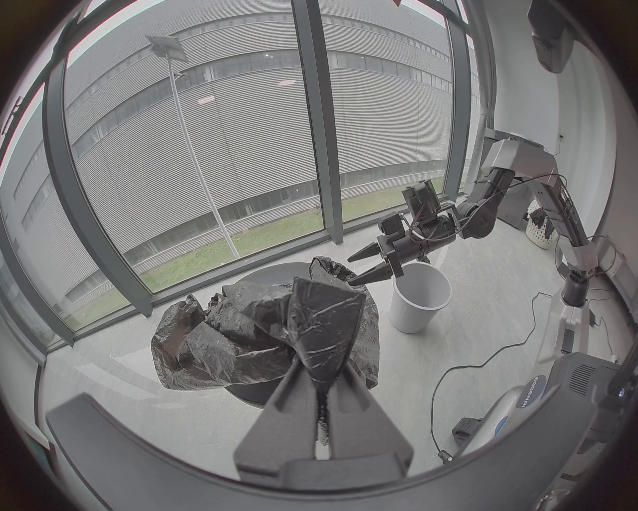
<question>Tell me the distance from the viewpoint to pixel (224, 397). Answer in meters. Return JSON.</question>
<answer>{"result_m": 0.513}</answer>
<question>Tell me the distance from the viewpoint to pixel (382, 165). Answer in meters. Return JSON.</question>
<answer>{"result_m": 1.100}</answer>
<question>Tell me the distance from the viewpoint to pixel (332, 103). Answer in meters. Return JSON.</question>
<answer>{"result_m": 0.669}</answer>
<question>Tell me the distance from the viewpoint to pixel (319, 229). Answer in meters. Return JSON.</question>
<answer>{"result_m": 1.222}</answer>
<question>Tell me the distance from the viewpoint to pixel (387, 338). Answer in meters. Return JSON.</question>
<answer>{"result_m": 0.654}</answer>
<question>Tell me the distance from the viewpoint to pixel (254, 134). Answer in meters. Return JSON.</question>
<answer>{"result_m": 0.713}</answer>
